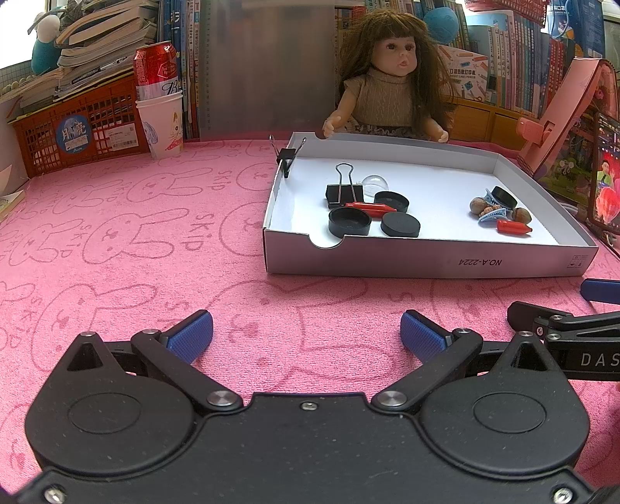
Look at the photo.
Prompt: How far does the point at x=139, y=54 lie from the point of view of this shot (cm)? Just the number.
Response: 28.7

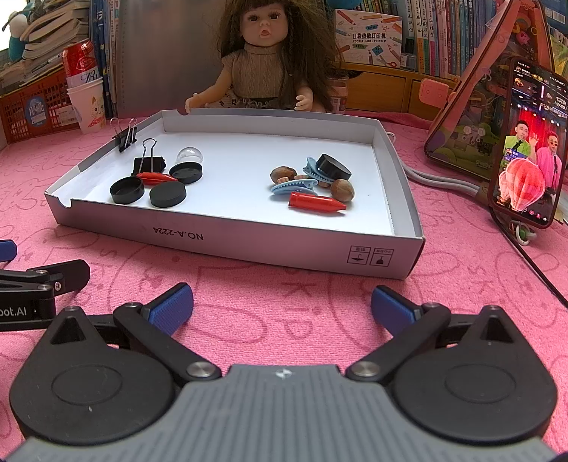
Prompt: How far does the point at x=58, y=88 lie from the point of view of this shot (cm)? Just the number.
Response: 40.4

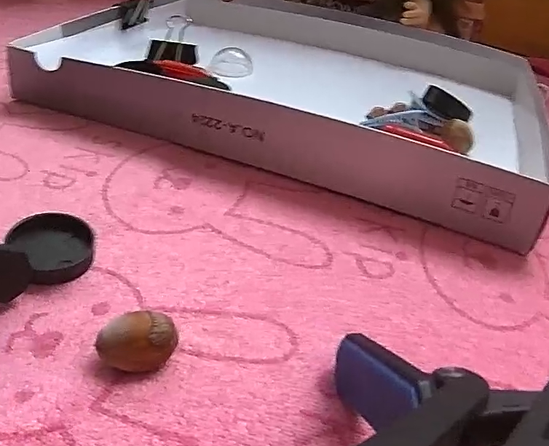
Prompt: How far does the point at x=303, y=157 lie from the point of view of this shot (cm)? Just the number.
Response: 24.5

